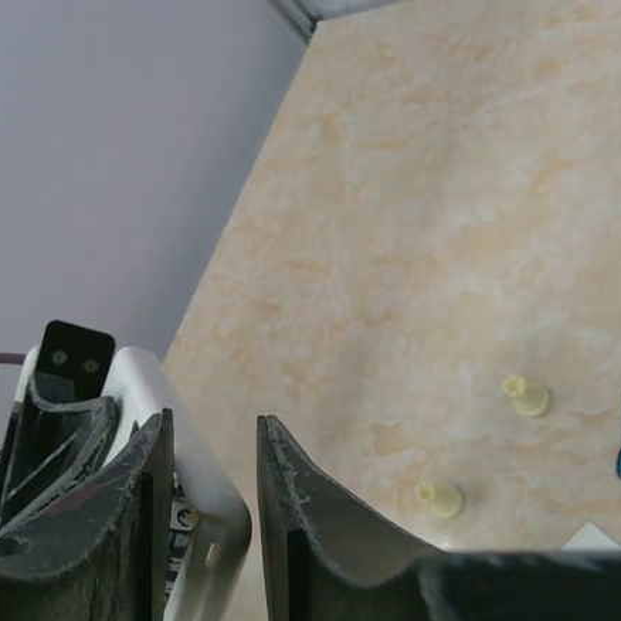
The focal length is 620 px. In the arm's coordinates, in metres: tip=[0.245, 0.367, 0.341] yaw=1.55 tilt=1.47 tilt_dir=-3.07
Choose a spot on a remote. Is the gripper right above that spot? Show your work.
Remote: at (199, 496)
Where the gripper would land: (586, 607)
Error right in the image: about -0.002 m
Error up in the image: about -0.017 m (measured in the arm's xy plane; from this camera angle, the point appears above the landing spot)
Image right, in the arm's axes = (cos(yaw), sin(yaw)) = (cos(1.55), sin(1.55)) = (0.021, 1.000)
Image up, in the arm's axes = (-sin(yaw), cos(yaw)) = (-1.000, 0.021)
Move = error right * image right + error up * image up = -0.002 * (0.021, 1.000) + (-0.017) * (-1.000, 0.021) = (0.017, -0.002) m
New position = tip + move = (0.245, 0.367) + (0.017, -0.002) = (0.262, 0.365) m
Distance to move = sqrt(0.017^2 + (-0.002)^2) = 0.017 m
Lined up (within 0.02 m)? 0.017 < 0.02, so yes
